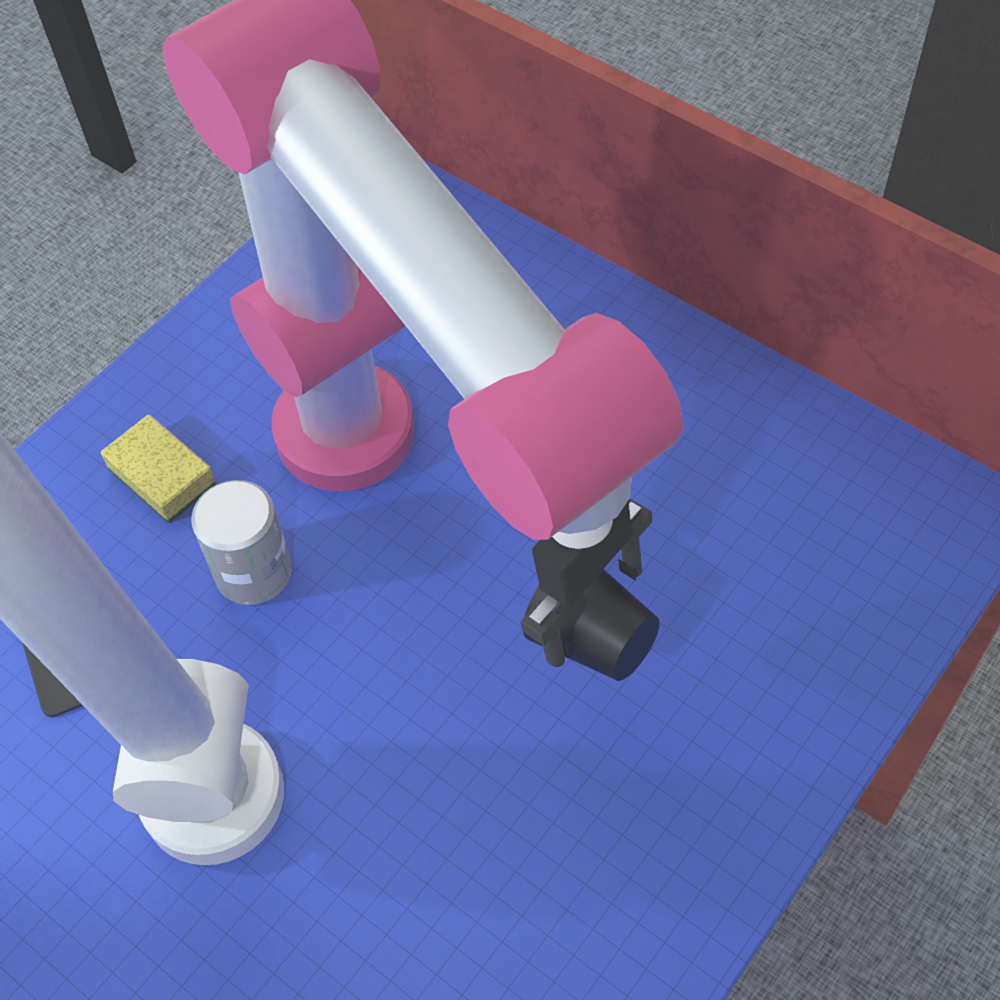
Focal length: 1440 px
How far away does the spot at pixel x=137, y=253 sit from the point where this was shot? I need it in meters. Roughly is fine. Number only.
2.8
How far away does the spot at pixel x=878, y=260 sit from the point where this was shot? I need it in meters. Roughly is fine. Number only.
1.3
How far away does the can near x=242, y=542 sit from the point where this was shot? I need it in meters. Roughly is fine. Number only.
1.3
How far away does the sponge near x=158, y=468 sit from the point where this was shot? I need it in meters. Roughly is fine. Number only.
1.4
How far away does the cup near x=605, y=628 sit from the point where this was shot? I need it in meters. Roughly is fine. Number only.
1.2
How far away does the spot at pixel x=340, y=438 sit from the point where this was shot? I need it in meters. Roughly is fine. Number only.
1.4
